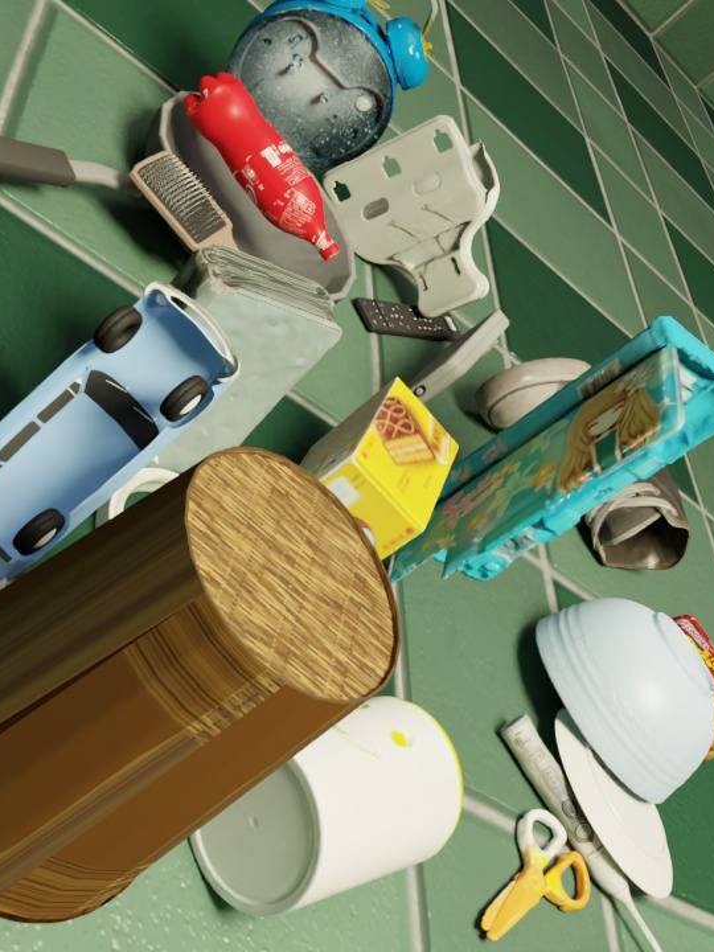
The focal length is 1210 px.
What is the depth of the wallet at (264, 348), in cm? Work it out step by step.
Opposite edges: (200, 249), (200, 460)
True span across the line of sight ≈ 10.9 cm
Span in pixels = 460 - 249 = 211 px
Distance from the camera = focal length * true span / span in pixels = 1210 * 10.9 / 211 = 62.5 cm
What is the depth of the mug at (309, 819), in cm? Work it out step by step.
Opposite edges: (224, 903), (448, 736)
True span across the line of sight ≈ 12.9 cm
Span in pixels = sqrt((448 - 224)^2 + (903 - 736)^2) = 279 px
Distance from the camera = focal length * true span / span in pixels = 1210 * 12.9 / 279 = 55.9 cm
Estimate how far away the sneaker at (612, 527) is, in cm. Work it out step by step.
Opposite edges: (513, 364), (677, 565)
True span across the line of sight ≈ 21.4 cm
Span in pixels = sqrt((677 - 513)^2 + (565 - 364)^2) = 259 px
Distance from the camera = focal length * true span / span in pixels = 1210 * 21.4 / 259 = 100.0 cm
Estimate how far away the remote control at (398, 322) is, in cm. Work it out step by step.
Opposite edges: (356, 313), (455, 328)
True span across the line of sight ≈ 8.2 cm
Span in pixels = sqrt((455 - 356)^2 + (328 - 313)^2) = 100 px
Distance from the camera = focal length * true span / span in pixels = 1210 * 8.2 / 100 = 99.2 cm
